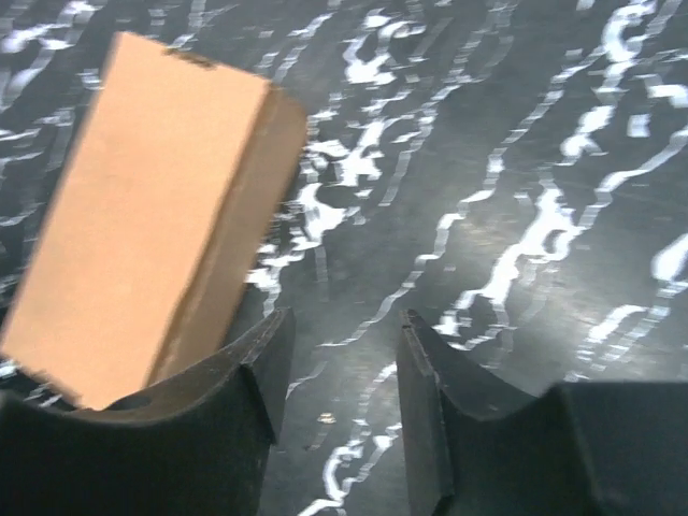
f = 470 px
Could you estimate how far the surface at x=572, y=22 is from the camera, in mm? Answer: 227 millimetres
Is it the surface at x=443, y=353 or the surface at x=397, y=267 that's farther from the camera? Answer: the surface at x=397, y=267
At what distance from the camera does the surface at x=405, y=31 appear, in mm? Answer: 252 millimetres
Checking: how far is the surface at x=252, y=314 from my camera right now, in mm? Answer: 267 millimetres
Can you tell how far the surface at x=143, y=105 is from the camera, in mm? Answer: 237 millimetres
At what distance from the camera does the surface at x=312, y=393 appear, in mm? Answer: 253 millimetres
